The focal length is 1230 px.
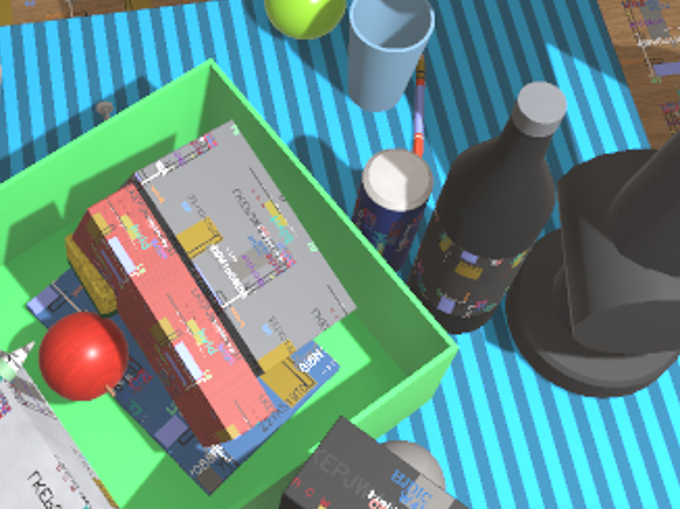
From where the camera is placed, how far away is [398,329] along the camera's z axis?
953mm

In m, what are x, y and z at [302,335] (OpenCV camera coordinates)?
(-0.028, 0.059, 0.901)

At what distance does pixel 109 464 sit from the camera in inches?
37.07

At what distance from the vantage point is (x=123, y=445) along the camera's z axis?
94.9 cm

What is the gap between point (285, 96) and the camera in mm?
1097

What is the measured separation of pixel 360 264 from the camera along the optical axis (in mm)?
940

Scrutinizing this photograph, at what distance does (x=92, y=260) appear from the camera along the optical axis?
0.904m

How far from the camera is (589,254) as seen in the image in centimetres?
88.9

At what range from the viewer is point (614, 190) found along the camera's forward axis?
0.892m

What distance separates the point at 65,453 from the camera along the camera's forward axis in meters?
0.855
